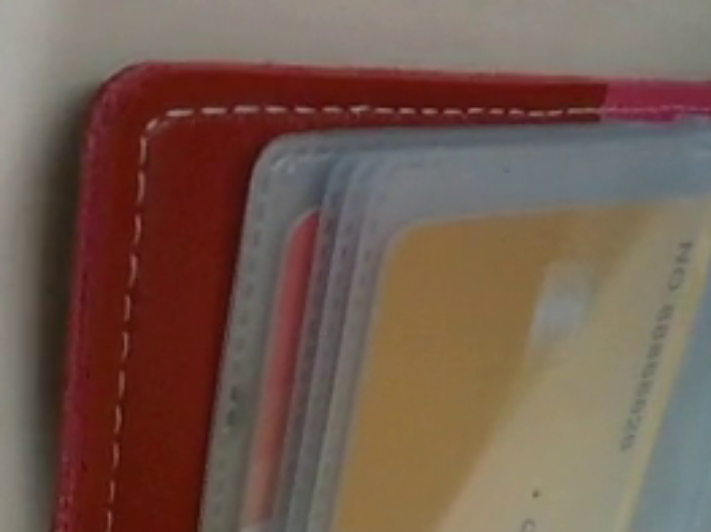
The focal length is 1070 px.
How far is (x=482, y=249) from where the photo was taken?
9.5 cm

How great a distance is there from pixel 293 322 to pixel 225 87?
0.019 metres

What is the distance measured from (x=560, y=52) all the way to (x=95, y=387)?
0.196 ft

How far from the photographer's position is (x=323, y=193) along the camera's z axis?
3.16 inches

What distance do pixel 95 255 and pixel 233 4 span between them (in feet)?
0.073

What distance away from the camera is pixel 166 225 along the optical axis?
73 mm

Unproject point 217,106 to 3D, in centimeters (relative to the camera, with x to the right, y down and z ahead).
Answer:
(-1.0, -1.1, 7.4)

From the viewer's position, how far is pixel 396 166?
84 mm

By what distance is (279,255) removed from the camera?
7.9 centimetres

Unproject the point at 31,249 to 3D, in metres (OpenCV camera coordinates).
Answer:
(-0.023, -0.001, 0.073)

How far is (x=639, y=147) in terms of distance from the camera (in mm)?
107

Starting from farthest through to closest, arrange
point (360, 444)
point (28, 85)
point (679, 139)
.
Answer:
point (679, 139), point (360, 444), point (28, 85)

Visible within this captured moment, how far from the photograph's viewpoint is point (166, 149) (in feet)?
0.234

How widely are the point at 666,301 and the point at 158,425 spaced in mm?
66

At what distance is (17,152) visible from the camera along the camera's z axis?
0.231 feet

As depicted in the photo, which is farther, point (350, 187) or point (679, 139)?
point (679, 139)

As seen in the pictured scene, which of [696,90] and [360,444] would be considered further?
[696,90]
